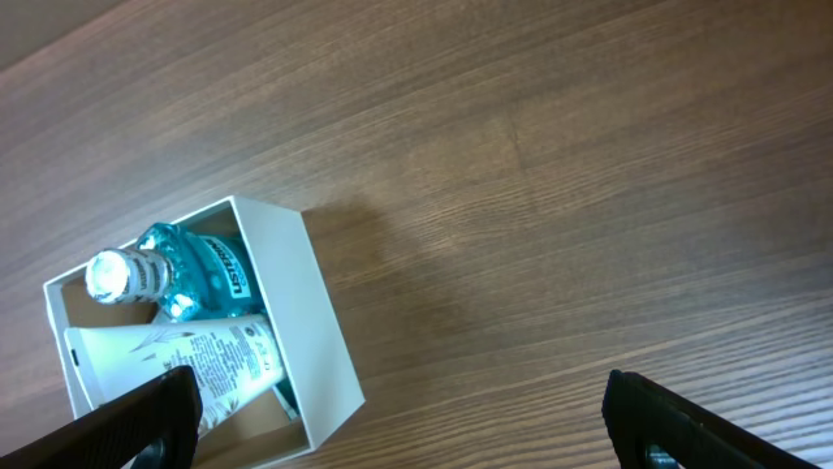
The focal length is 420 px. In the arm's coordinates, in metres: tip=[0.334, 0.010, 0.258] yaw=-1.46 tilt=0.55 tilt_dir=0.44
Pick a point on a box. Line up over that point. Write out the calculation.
Box: pixel (264, 427)
Where the gripper would land: (476, 302)
Offset right in the image ≈ -0.196 m
Offset up in the image ≈ -0.121 m
Image right, in the arm's axes = (cos(yaw), sin(yaw)) = (cos(-1.46), sin(-1.46)) = (0.111, -0.994)
Image up, in the arm's axes = (-sin(yaw), cos(yaw)) = (0.994, 0.111)
Move = offset right * image right + offset up * image up = -0.196 * (0.111, -0.994) + (-0.121) * (0.994, 0.111) = (-0.142, 0.181) m
New position = tip + move = (0.334, 0.010) + (-0.142, 0.181) = (0.192, 0.191) m
Distance to move = sqrt((-0.142)^2 + 0.181^2) = 0.230 m
Already lined up (within 0.02 m)? 0.230 >= 0.02, so no
